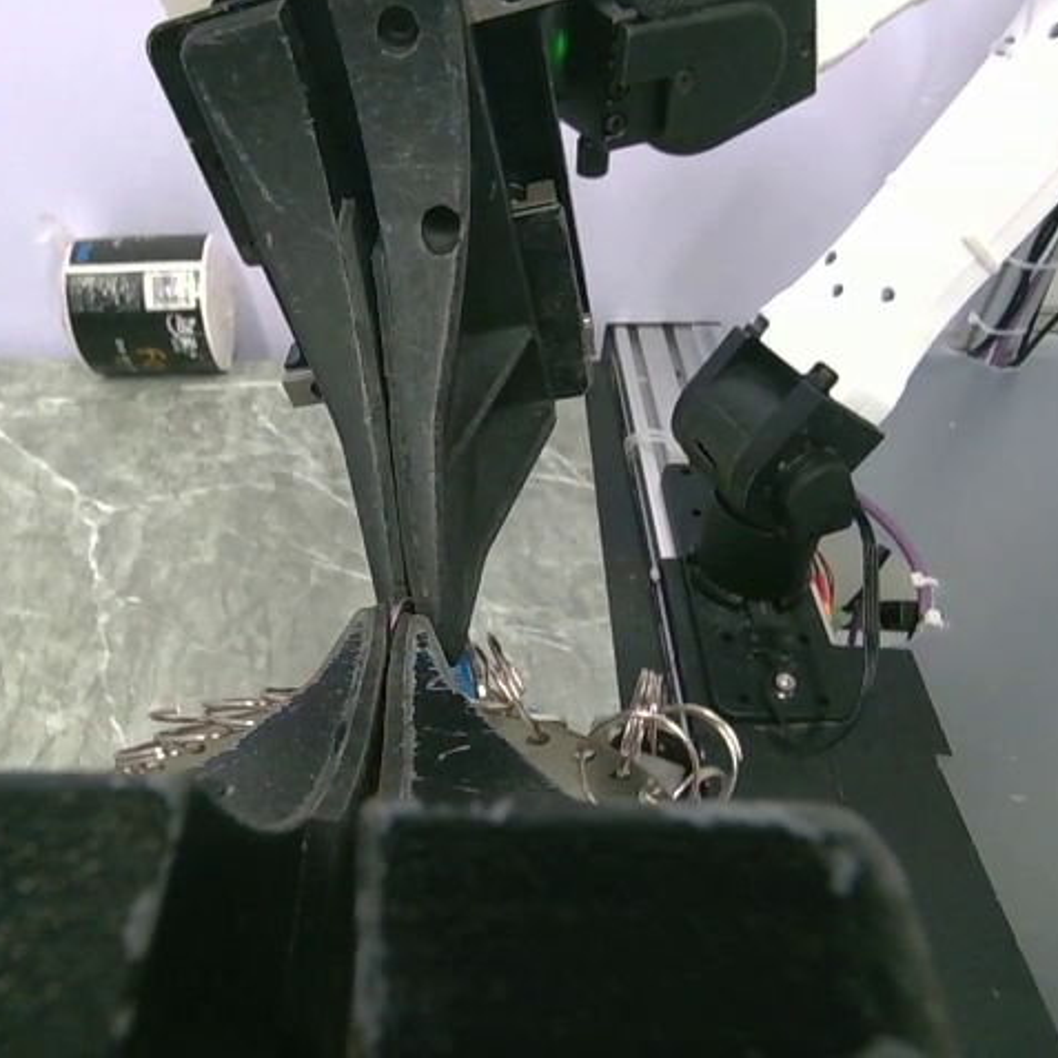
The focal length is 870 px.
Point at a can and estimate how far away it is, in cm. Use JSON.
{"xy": [147, 298], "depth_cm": 61.9}
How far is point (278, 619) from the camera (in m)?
0.50
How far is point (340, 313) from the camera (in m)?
0.16
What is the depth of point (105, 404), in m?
0.66
